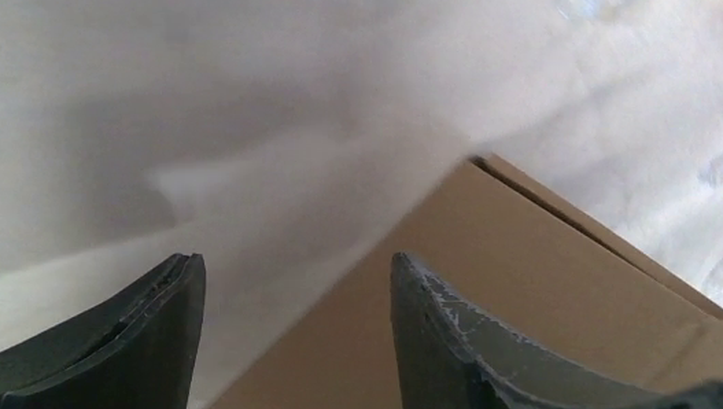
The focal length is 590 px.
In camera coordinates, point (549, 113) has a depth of 8.7 inches.
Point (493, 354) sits 3.4 inches from the camera.
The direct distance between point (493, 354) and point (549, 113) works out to 6.1 inches.
